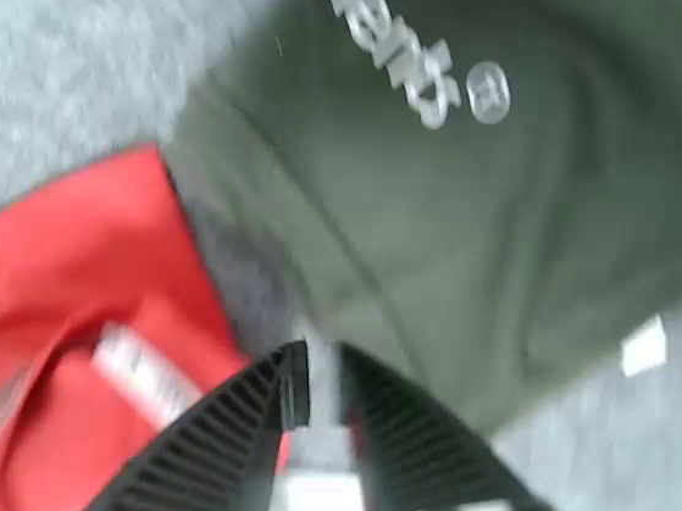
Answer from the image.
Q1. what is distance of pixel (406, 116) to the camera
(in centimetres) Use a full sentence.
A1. The picture puts pixel (406, 116) at a depth of 18.7 centimeters.

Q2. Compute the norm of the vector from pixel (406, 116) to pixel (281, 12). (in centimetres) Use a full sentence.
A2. The 3D distance between pixel (406, 116) and pixel (281, 12) comes to 5.4 centimeters.

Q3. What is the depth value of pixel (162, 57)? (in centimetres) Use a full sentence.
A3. Looking through the camera, pixel (162, 57) is about 19.6 centimeters away.

